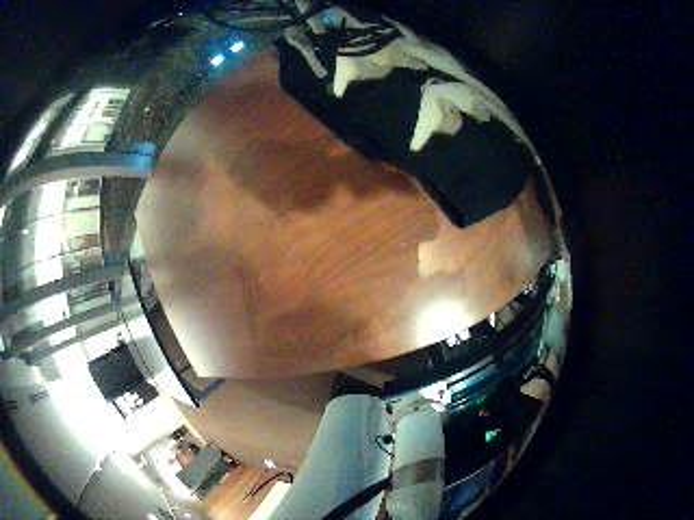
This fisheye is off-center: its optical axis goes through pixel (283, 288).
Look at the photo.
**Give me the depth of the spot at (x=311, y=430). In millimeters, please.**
roughly 1337 mm

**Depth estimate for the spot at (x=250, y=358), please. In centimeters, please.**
roughly 28.6 cm

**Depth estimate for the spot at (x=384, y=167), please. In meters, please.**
roughly 0.127 m

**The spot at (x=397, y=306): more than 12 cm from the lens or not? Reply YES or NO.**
YES

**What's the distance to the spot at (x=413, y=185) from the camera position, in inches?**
roughly 4.7 in

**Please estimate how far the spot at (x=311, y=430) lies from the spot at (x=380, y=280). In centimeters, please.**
roughly 191.3 cm

